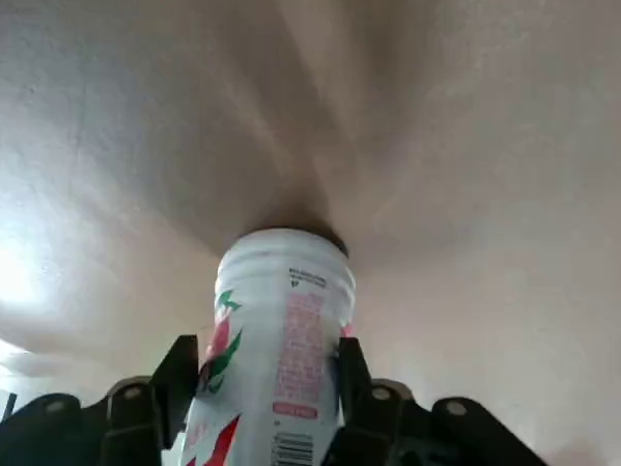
tip-to-bottle @ x=280, y=347 offset (cm; positive means left and down and forward):
[-1, -1, -2]
